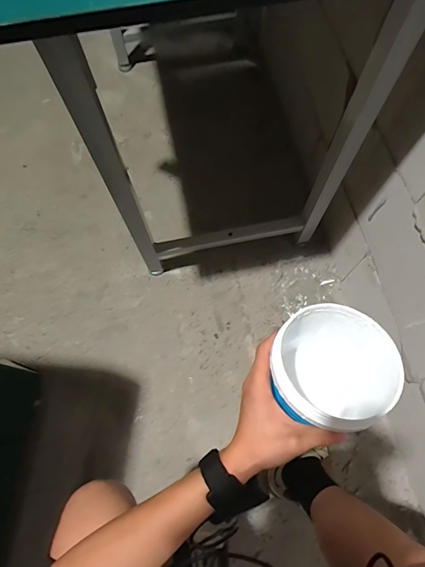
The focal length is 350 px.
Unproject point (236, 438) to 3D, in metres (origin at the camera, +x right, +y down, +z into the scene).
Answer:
(0.025, 0.166, 0.376)

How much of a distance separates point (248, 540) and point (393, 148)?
874 mm

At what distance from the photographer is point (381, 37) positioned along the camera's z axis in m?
0.48

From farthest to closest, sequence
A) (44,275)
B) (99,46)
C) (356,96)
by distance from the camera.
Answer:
(99,46)
(44,275)
(356,96)

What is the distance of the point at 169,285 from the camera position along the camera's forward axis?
3.150 ft

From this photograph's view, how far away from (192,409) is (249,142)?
751 millimetres

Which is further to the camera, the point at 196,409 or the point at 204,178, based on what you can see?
the point at 204,178

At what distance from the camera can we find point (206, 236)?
899 millimetres

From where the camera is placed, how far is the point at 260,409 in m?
0.37

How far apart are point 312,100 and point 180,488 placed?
0.97 metres

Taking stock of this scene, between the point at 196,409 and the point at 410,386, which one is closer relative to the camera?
the point at 410,386

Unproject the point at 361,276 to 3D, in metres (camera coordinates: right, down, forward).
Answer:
(0.361, -0.017, 0.850)

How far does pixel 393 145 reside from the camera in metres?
0.66

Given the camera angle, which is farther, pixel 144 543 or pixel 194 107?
pixel 194 107

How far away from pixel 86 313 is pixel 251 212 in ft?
1.79

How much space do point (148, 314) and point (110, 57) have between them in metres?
0.83

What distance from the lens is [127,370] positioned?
894 mm

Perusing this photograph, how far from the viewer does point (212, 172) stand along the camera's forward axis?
1.04 meters

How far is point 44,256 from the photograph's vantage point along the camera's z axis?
982 millimetres

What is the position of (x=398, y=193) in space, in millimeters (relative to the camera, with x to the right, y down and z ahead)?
(351, -170, 663)

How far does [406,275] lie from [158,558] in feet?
2.05

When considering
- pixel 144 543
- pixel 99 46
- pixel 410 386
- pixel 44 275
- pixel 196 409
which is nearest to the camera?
pixel 144 543

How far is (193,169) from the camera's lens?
105.2 centimetres
